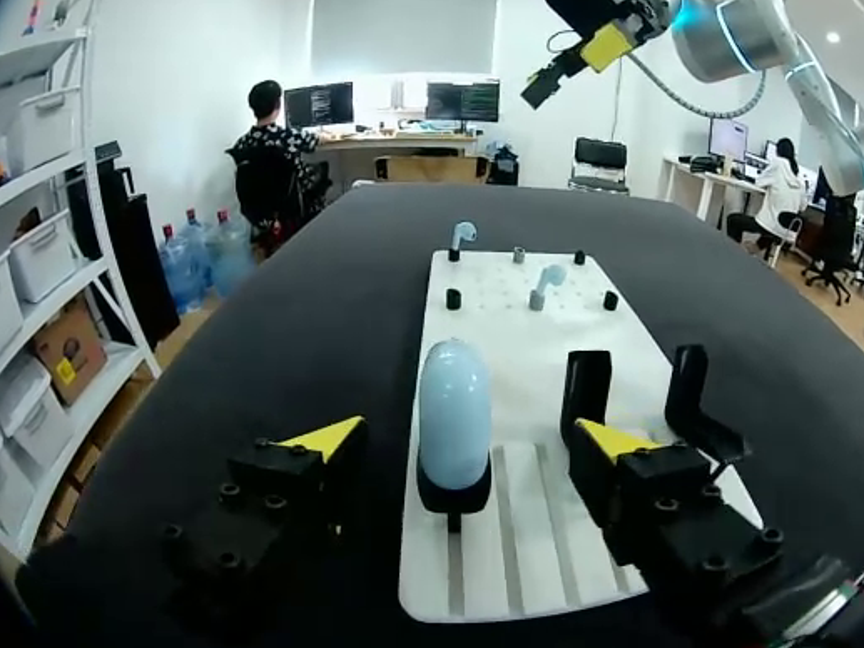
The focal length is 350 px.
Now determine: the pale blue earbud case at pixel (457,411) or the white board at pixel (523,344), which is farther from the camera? The white board.
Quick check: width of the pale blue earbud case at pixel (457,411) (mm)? 22 millimeters.
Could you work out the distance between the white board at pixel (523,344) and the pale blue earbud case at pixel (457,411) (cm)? 11.8 centimeters.
